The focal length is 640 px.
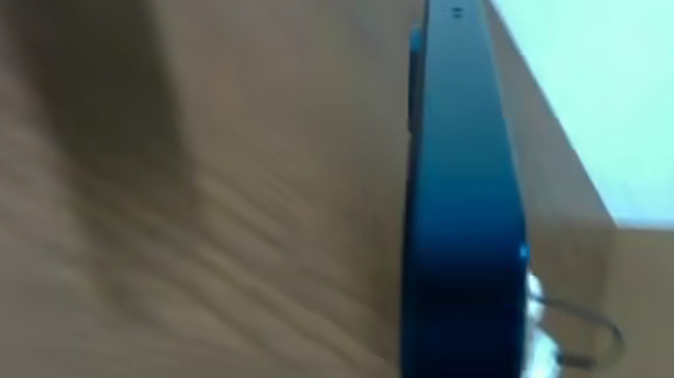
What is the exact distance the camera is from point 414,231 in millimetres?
61

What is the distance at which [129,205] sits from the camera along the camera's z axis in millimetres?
288

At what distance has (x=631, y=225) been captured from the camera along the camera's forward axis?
38.26 inches

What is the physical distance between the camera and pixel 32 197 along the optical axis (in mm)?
257

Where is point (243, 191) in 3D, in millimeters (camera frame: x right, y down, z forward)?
(-46, 2, 339)

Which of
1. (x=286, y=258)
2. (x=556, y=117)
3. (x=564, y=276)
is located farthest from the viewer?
(x=564, y=276)

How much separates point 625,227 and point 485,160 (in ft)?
3.349

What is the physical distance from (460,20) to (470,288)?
6.7 centimetres

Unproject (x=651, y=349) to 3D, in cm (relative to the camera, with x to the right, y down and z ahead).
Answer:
(46.8, 23.9, 88.4)

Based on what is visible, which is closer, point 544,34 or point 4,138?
point 4,138

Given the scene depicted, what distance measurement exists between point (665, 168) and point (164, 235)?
2.266 ft

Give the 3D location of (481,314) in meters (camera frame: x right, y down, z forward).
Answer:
(0.013, 0.011, 0.056)

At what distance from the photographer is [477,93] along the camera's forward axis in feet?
0.282

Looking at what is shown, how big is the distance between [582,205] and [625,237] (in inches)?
8.03

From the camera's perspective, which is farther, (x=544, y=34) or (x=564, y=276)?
(x=564, y=276)

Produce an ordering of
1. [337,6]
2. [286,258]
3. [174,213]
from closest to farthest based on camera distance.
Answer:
[174,213]
[286,258]
[337,6]

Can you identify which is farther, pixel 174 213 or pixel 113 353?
pixel 174 213

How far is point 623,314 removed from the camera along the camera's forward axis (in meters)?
0.931

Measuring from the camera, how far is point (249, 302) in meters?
0.345

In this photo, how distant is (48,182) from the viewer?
0.261 meters

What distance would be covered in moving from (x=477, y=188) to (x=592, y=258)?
2.974ft

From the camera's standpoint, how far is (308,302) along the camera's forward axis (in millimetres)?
382
